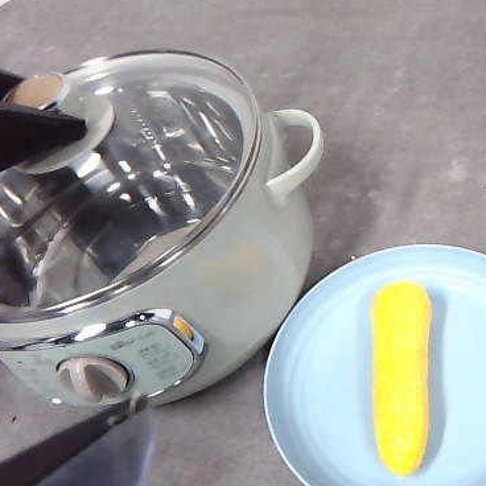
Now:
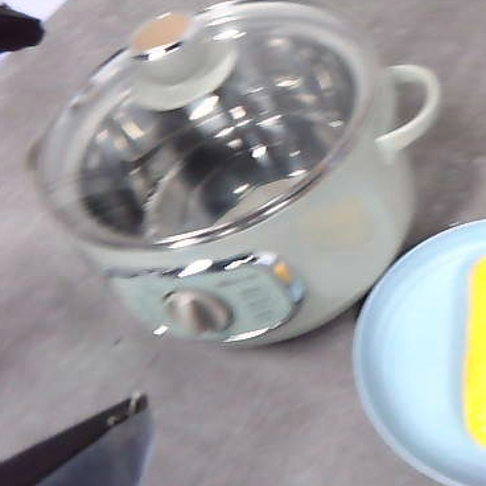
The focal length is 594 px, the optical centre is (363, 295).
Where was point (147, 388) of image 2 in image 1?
hidden
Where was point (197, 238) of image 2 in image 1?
[88, 301]
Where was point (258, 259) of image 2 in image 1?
[154, 315]
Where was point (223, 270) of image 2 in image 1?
[118, 330]
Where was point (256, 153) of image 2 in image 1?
[151, 204]
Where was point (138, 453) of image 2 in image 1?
on the gripper
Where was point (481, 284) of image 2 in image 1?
[381, 315]
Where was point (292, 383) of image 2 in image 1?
[205, 436]
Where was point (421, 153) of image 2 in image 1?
[316, 192]
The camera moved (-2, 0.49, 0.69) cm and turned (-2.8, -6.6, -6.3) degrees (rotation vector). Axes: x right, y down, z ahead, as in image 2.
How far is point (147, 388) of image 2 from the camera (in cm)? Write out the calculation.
Same point in image 1: hidden, so can't triangulate
Depth ~ 45.3 cm
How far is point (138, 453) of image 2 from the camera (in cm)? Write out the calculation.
Same point in image 1: it moves with the camera, so can't triangulate
Depth ~ 9.4 cm
